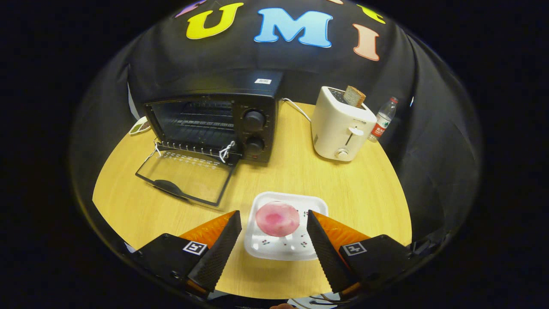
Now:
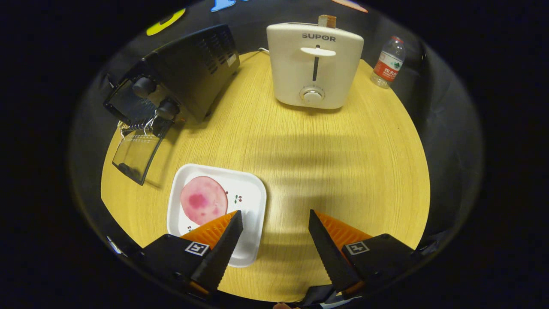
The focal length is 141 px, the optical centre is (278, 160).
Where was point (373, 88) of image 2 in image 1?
[367, 143]
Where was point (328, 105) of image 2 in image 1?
[346, 159]
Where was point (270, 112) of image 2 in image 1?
[312, 161]
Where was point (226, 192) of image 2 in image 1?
[297, 210]
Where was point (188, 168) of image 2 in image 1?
[266, 195]
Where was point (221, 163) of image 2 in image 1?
[288, 192]
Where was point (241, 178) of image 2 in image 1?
[308, 201]
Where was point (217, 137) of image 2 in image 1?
[279, 174]
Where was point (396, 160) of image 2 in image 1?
[383, 188]
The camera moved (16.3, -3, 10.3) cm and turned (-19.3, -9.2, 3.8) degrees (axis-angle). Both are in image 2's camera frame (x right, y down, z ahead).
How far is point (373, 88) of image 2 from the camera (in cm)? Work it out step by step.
Match in image 1: (367, 143)
Lens distortion: too large to triangulate
Estimated depth ≈ 25.6 cm
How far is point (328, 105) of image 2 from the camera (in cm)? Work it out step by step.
Match in image 1: (346, 159)
Lens distortion: too large to triangulate
Estimated depth ≈ 20.1 cm
